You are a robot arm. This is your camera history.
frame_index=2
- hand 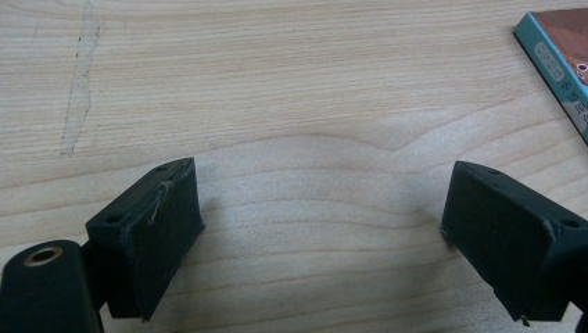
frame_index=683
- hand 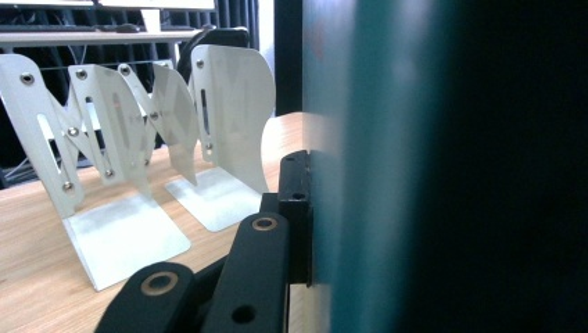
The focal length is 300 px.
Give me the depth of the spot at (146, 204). 35.4 centimetres
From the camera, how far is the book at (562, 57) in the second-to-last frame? 12.3 centimetres
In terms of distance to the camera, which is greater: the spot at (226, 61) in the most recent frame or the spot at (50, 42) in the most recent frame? the spot at (50, 42) in the most recent frame
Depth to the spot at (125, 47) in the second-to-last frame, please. 13.8 centimetres
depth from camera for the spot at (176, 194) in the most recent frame 37.4 centimetres
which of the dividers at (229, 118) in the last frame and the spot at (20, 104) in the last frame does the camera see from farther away the dividers at (229, 118) in the last frame
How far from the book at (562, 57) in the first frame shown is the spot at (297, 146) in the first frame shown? 11.6 centimetres
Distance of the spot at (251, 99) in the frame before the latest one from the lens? 12.5 centimetres
